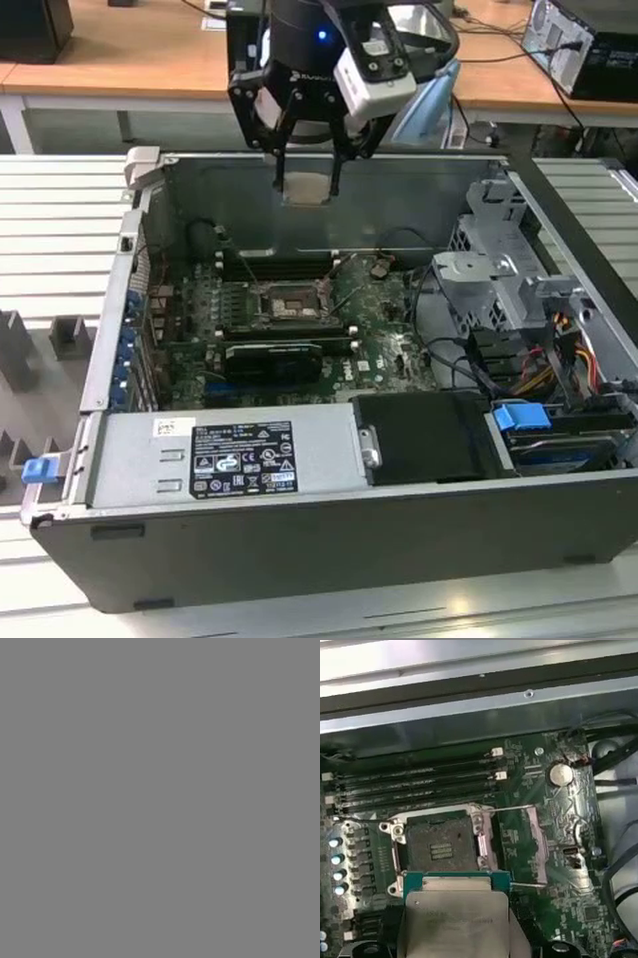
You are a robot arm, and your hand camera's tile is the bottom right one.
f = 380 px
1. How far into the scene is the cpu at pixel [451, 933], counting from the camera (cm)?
15.8 cm
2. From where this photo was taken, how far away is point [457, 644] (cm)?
36.0 cm
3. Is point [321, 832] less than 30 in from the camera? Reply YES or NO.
YES
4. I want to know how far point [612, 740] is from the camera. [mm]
366 mm
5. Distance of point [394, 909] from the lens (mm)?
152 mm
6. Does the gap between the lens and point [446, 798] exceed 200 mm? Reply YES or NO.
YES
